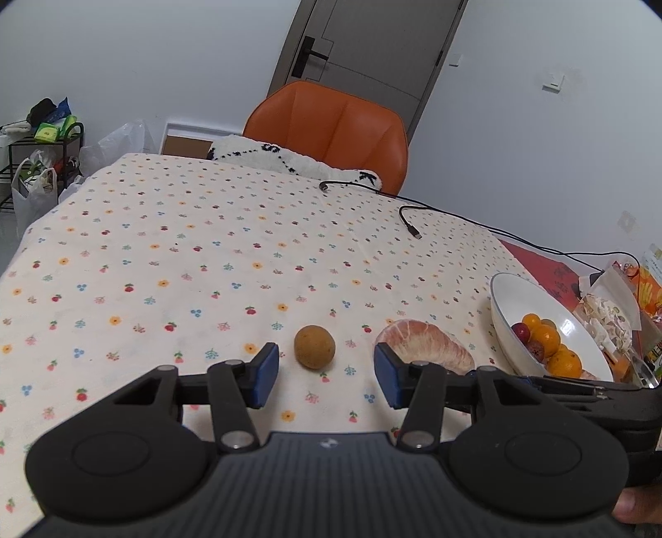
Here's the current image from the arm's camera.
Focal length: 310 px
Work out how far the flowered tabletop near (186, 248) is from the camera's viewpoint. Measure in cm.
Answer: Roughly 23.2 centimeters
Work out how far the surface at (318, 238) is from the camera's viewpoint. Measure in cm.
Answer: Roughly 31.9 centimeters
Work out how far the small brown fruit near (315, 347) is from the camera's viewpoint. Measure in cm.
Answer: Roughly 17.4 centimeters
Work out how far the surface at (136, 302) is from the camera's viewpoint. Measure in cm.
Answer: Roughly 17.0 centimeters
Work out how far the surface at (131, 282) is from the camera's viewpoint. Measure in cm.
Answer: Roughly 18.1 centimeters
